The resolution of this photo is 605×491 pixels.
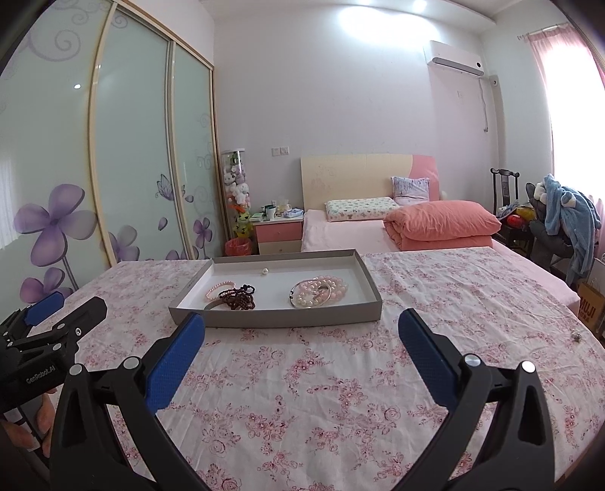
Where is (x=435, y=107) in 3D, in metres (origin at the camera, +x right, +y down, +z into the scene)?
(1.508, -1.558, 1.984)

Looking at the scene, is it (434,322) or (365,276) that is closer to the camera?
(434,322)

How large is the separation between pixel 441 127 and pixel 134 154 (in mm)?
2888

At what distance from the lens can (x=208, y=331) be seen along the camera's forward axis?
1.040 ft

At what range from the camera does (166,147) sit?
1409 mm

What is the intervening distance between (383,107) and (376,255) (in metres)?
2.224

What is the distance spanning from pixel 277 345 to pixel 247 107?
8.155ft

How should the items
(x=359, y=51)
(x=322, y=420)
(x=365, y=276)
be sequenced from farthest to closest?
(x=359, y=51), (x=365, y=276), (x=322, y=420)

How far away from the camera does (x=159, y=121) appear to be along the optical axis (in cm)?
127.4

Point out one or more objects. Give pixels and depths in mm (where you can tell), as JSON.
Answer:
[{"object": "orange folded quilt", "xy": [442, 222], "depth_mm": 1146}, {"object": "pink pearl bracelet", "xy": [219, 290]}, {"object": "silver bangle", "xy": [317, 292]}, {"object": "shallow grey tray", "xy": [275, 318], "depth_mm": 312}, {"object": "cardboard box", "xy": [590, 309]}, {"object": "pink nightstand", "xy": [278, 234], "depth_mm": 2182}]

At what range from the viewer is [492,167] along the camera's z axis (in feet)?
6.995

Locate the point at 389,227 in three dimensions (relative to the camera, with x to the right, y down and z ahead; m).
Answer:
(0.618, -0.126, 1.577)

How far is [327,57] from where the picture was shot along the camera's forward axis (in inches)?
74.31

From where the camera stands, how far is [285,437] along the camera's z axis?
0.523 feet

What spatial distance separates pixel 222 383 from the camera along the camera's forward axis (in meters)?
0.225

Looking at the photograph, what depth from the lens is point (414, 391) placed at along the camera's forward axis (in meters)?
0.188

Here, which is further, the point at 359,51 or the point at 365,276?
the point at 359,51

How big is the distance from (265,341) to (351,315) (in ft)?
0.403
